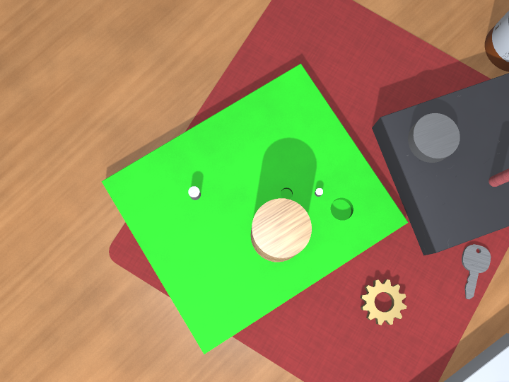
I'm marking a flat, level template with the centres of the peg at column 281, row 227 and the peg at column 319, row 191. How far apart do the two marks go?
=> 4.8 centimetres
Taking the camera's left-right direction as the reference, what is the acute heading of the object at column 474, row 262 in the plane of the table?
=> 74°
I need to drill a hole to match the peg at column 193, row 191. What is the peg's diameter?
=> 0.9 centimetres
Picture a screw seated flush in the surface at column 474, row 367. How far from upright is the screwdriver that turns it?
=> 90°
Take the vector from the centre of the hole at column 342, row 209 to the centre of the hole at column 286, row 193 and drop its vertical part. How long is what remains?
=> 4.6 centimetres
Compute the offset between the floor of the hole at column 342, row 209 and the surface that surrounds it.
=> 0.9 centimetres
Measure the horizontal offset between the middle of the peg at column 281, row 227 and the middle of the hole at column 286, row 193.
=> 3.4 centimetres
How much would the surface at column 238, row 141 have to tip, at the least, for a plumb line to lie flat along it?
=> 90°
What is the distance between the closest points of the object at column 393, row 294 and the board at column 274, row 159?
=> 2.4 centimetres
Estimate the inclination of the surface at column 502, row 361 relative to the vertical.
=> 90°
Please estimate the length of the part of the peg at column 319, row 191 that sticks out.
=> 0.7 centimetres
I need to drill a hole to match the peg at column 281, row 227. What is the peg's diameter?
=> 4.2 centimetres
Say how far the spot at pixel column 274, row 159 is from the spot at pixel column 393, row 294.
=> 14.2 centimetres
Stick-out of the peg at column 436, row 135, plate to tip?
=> 1.4 centimetres
